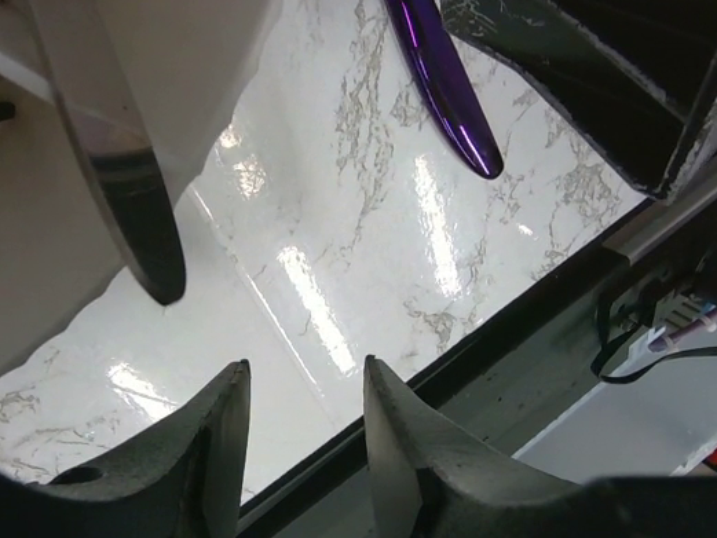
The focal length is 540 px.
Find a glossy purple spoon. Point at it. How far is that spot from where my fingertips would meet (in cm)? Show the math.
Where the fingertips would meet: at (304, 370), depth ≈ 14.9 cm
Glossy purple spoon: at (432, 58), depth ≈ 17.8 cm
Forward = object depth - fingertip depth = 17.8 - 14.9 = 2.9 cm
Right of the fingertips ≈ 4.2 cm
Down from the fingertips ≈ -10.0 cm
Distance = √(forward² + right² + down²) = √(2.9² + 4.2² + (-10.0)²) = 11.2 cm
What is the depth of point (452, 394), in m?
0.310
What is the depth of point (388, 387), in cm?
11.9
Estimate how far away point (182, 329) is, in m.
0.188
